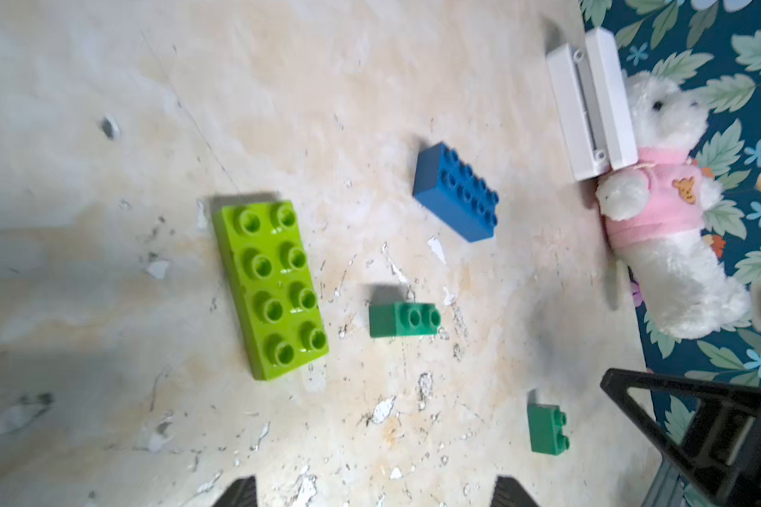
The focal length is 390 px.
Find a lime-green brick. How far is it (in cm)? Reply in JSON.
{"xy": [262, 251], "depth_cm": 15.4}
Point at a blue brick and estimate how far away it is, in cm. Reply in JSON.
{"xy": [452, 191], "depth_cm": 23.8}
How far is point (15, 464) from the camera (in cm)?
10.5
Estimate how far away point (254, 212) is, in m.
0.150
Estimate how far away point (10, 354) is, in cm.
10.7
